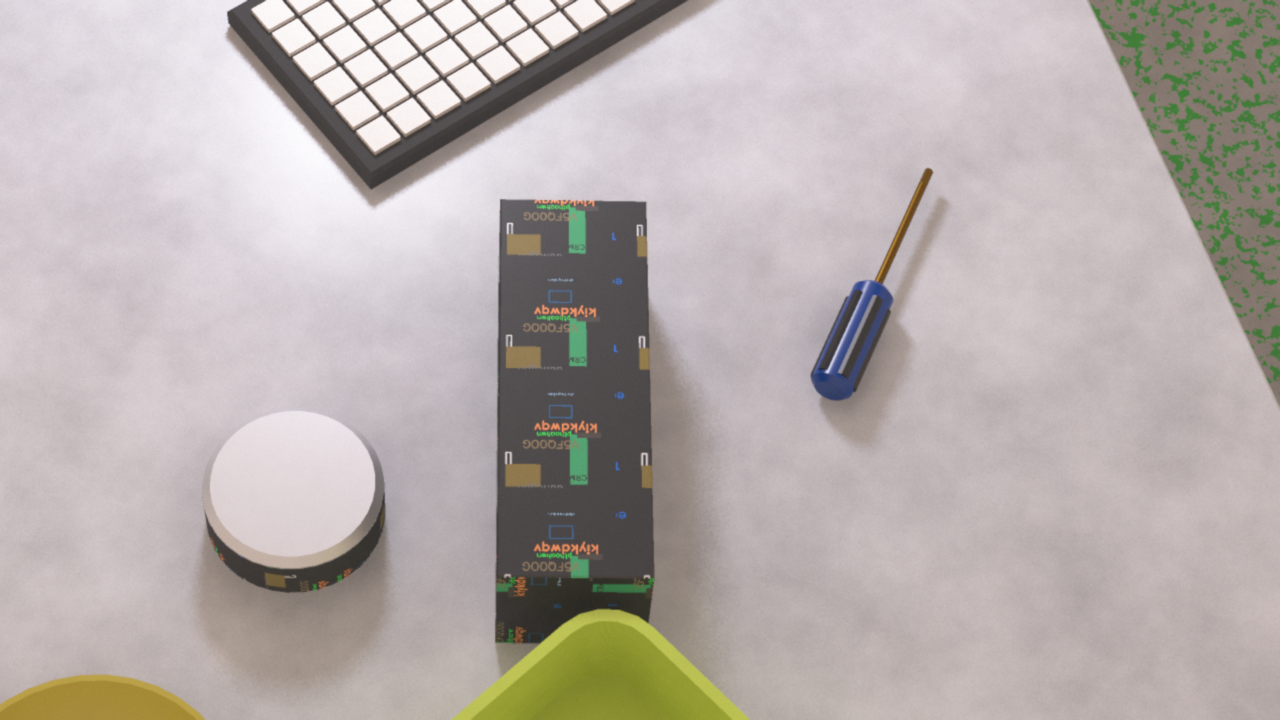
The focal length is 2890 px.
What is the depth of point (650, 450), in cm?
133.0
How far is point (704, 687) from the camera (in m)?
1.282
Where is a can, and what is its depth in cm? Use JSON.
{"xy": [294, 500], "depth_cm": 134.9}
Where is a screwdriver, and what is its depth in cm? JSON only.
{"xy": [860, 321], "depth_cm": 142.9}
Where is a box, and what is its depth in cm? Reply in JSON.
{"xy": [572, 415], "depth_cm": 133.7}
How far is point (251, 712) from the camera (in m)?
1.332
